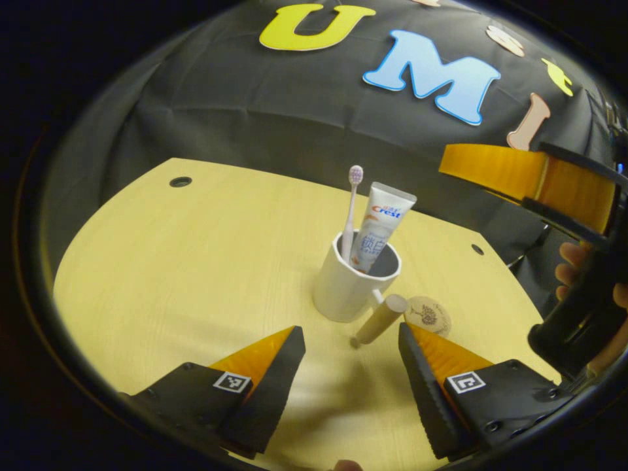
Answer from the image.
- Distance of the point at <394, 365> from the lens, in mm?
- It's 202 mm away.
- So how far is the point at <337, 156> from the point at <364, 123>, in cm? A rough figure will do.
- About 11 cm, straight-line.
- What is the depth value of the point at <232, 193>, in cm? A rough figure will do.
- Looks like 42 cm.
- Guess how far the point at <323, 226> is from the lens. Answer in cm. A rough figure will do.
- The depth is 40 cm.
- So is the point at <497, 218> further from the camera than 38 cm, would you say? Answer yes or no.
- yes
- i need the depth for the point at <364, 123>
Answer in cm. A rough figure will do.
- It's 40 cm away.
